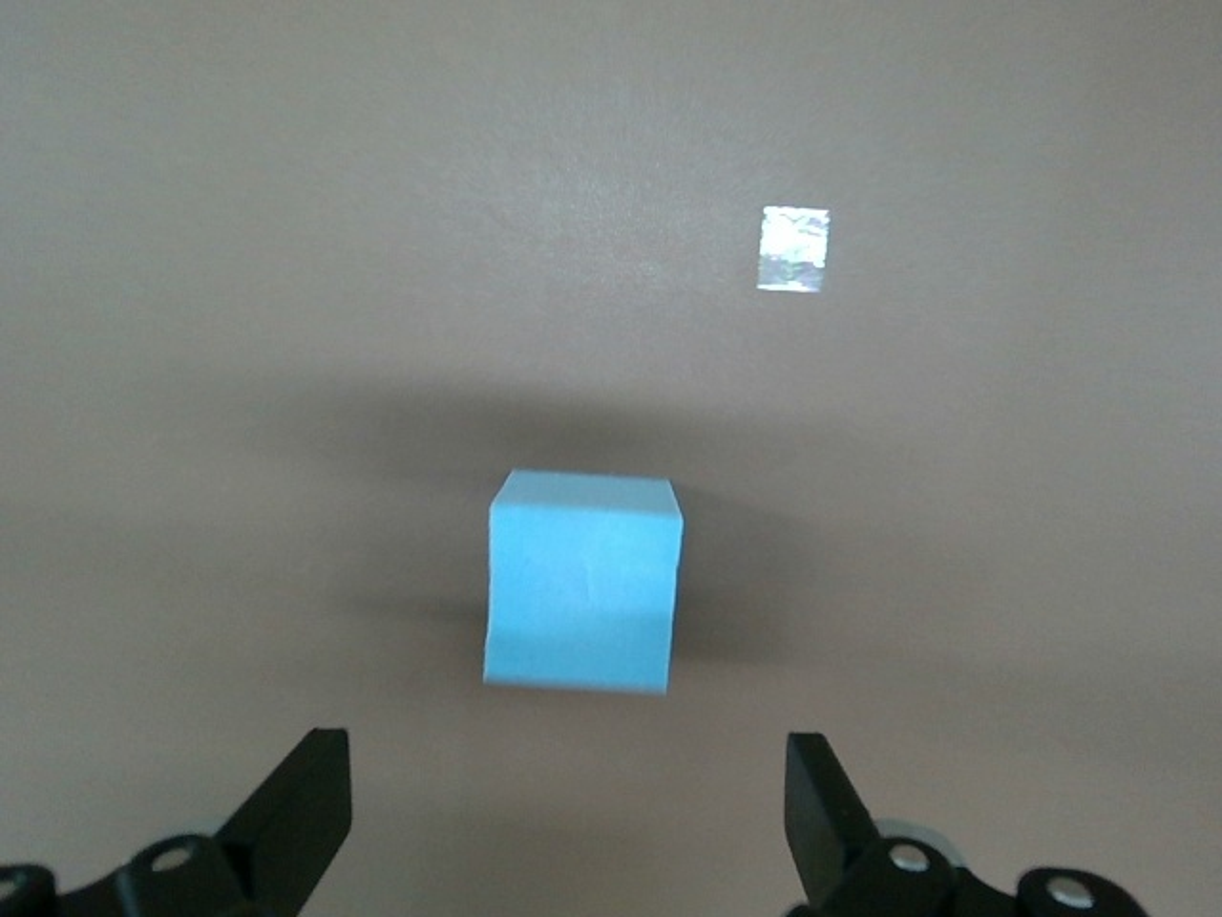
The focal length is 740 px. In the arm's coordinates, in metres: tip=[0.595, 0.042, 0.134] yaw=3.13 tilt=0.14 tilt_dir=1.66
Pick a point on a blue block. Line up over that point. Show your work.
Blue block: at (583, 583)
Going straight down, the gripper lands at: (581, 612)
Offset right in the picture ≈ 0.001 m
Offset up in the picture ≈ 0.009 m
Picture right, in the arm's axes = (cos(yaw), sin(yaw)) = (cos(3.13), sin(3.13)) = (-1.000, 0.012)
Picture up, in the arm's axes = (-sin(yaw), cos(yaw)) = (-0.012, -1.000)
Move = offset right · picture right + offset up · picture up = 0.001 · (-1.000, 0.012) + 0.009 · (-0.012, -1.000) = (-0.001, -0.009) m
Target = tip + move = (0.595, 0.042) + (-0.001, -0.009) = (0.594, 0.033) m
Distance to move = √((-0.001)² + (-0.009)²) = 0.009 m
Already lined up (within 0.02 m)? 0.009 < 0.02, so yes
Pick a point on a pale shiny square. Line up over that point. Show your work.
Pale shiny square: at (797, 251)
Going straight down, the gripper lands at: (581, 612)
Offset right in the picture ≈ 0.083 m
Offset up in the picture ≈ 0.113 m
Picture right, in the arm's axes = (cos(yaw), sin(yaw)) = (cos(3.13), sin(3.13)) = (-1.000, 0.012)
Picture up, in the arm's axes = (-sin(yaw), cos(yaw)) = (-0.012, -1.000)
Move = offset right · picture right + offset up · picture up = 0.083 · (-1.000, 0.012) + 0.113 · (-0.012, -1.000) = (-0.084, -0.112) m
Target = tip + move = (0.595, 0.042) + (-0.084, -0.112) = (0.511, -0.070) m
Distance to move = √((-0.084)² + (-0.112)²) = 0.140 m
Already lined up (within 0.02 m)? 0.140 ≥ 0.02, so no
